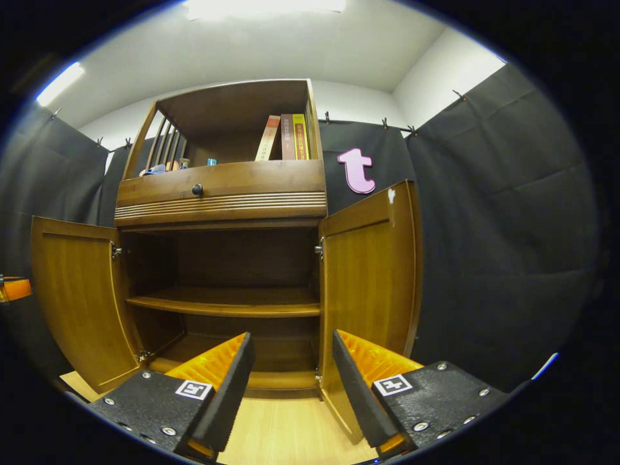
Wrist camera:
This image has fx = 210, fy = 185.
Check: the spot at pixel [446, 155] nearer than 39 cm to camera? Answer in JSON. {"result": false}
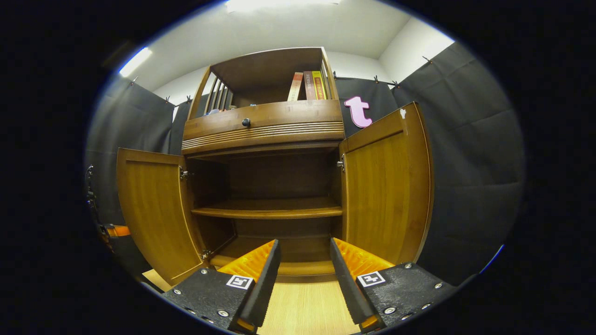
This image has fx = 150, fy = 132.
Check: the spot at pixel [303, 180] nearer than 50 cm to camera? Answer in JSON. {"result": false}
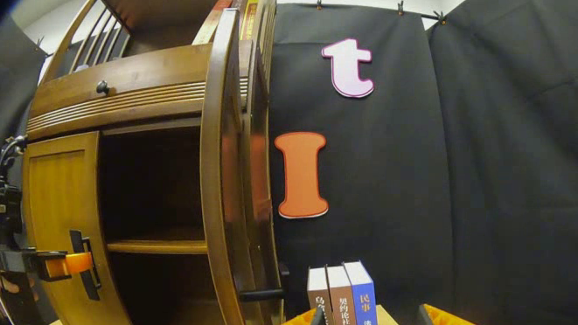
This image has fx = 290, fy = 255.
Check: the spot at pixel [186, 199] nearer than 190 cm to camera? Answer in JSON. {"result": true}
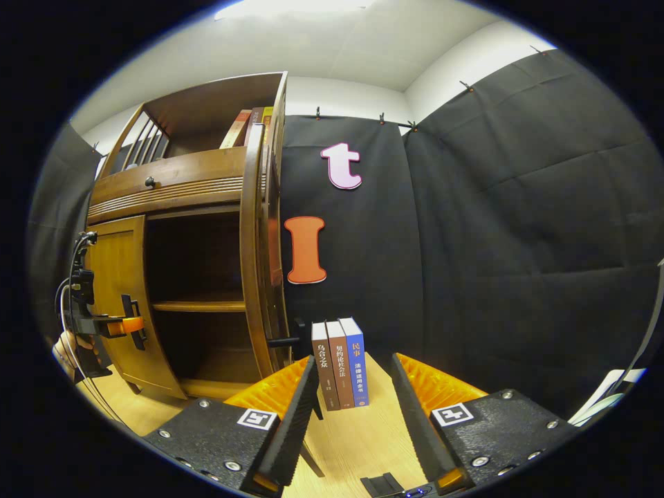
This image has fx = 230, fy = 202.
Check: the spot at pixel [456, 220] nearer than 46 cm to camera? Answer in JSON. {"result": false}
